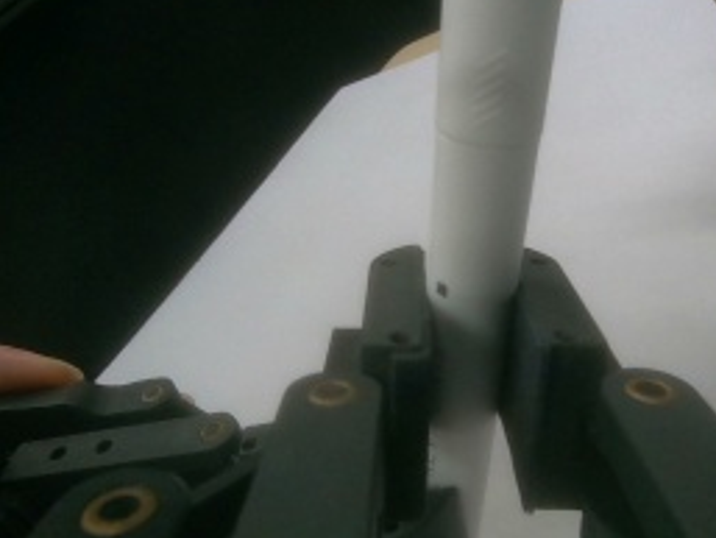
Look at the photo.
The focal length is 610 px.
**Question:** Estimate how far from the lens the surface at 683,15 is. Report lengths in inches. Number only.
**Answer:** 11.7

**Question:** Not the pixel distance, the real one: how far is the surface at 683,15 from the surface at 516,79, in inches? Number only.
**Answer:** 11.7

**Question:** what is distance of the surface at 193,15 to the camera
Report lengths in inches. Number only.
**Answer:** 52.3

**Question:** Please report how much more distance separates the camera from the surface at 561,519 than from the surface at 516,79. Report lengths in inches. Number only.
**Answer:** 3.9

